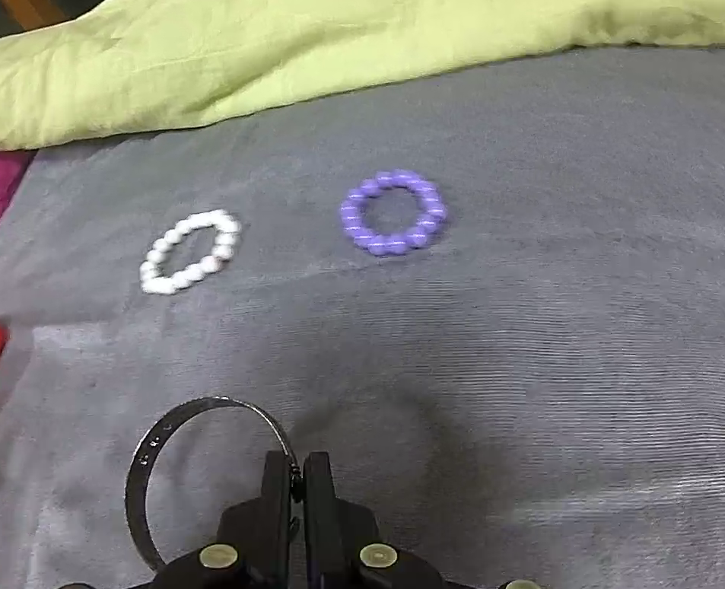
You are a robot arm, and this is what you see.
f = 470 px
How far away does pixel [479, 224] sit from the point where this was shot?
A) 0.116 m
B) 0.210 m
B) 0.210 m
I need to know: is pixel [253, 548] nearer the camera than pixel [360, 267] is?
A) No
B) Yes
B) Yes
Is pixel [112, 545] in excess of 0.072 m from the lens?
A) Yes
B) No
A) Yes
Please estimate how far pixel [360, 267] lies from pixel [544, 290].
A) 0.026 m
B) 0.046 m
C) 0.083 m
C) 0.083 m
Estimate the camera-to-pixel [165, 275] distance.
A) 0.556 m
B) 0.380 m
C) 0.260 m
C) 0.260 m
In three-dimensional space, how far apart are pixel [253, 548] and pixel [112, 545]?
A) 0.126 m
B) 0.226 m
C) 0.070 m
A) 0.126 m
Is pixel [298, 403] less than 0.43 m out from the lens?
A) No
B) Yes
B) Yes
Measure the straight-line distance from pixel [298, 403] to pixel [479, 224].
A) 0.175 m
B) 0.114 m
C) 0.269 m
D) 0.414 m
B) 0.114 m
